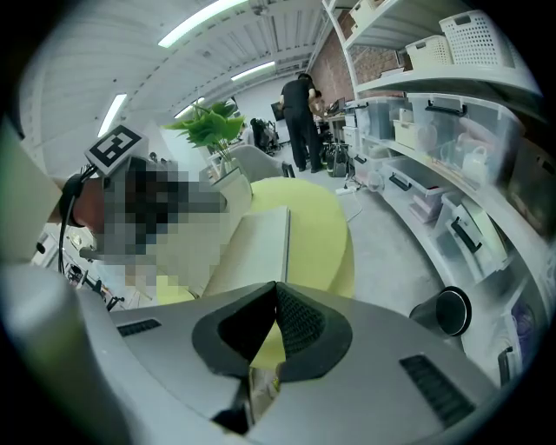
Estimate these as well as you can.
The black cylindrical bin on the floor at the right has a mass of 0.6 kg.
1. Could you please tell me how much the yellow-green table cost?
I can't tell from the photo.
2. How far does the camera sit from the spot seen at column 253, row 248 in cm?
approximately 24 cm
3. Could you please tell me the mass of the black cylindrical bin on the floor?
The black cylindrical bin has a mass of 0.6 kg.
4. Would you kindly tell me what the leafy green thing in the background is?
It appears to be a plant with large green leaves.
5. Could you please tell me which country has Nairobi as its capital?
Kenya
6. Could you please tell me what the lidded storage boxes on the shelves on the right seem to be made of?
Clear plastic
